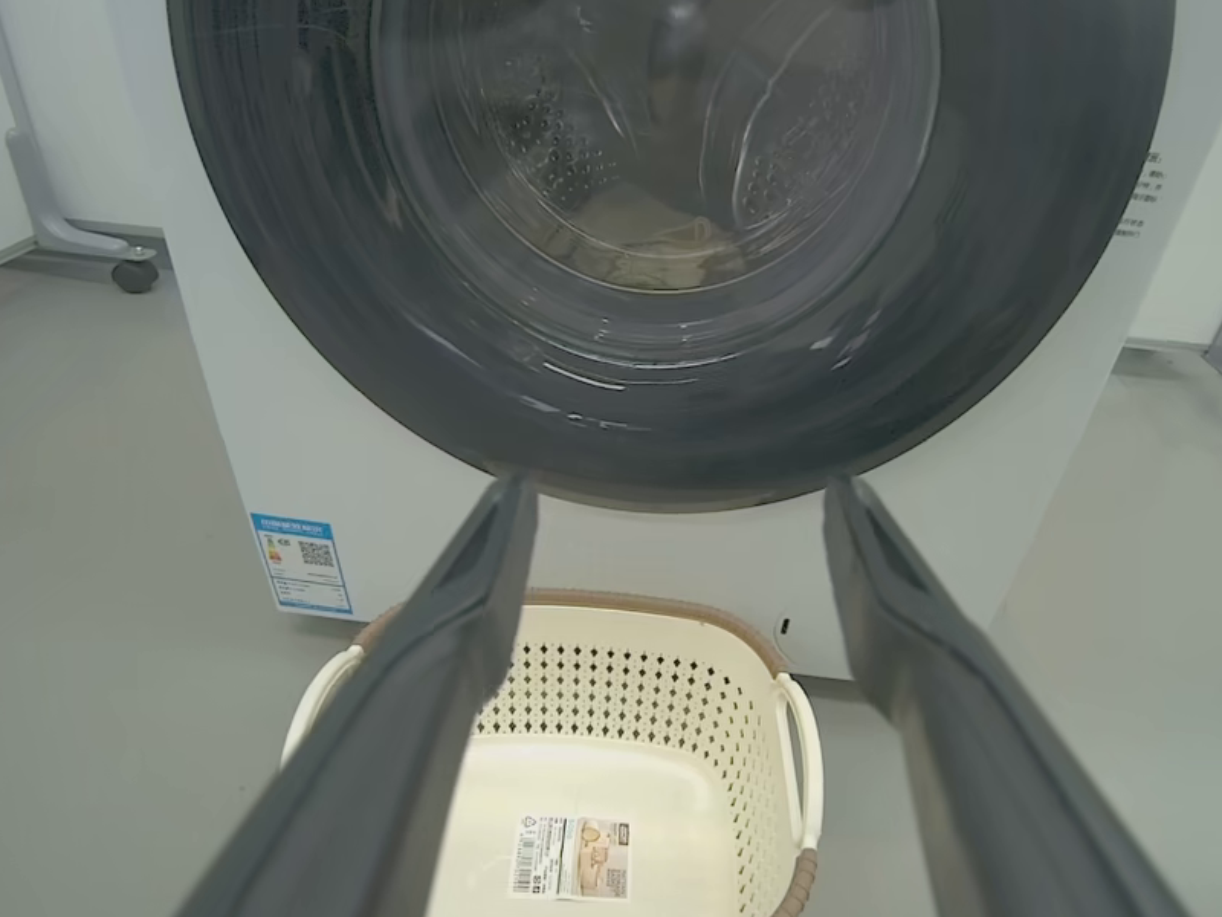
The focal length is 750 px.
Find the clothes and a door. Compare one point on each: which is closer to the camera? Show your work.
Clothes: at (648, 255), depth ≈ 47.0 cm
Door: at (1030, 159), depth ≈ 35.7 cm
Depths: 35.7 < 47.0
Answer: door
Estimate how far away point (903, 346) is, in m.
0.415
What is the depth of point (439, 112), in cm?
42.4
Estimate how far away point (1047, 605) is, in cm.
75.0
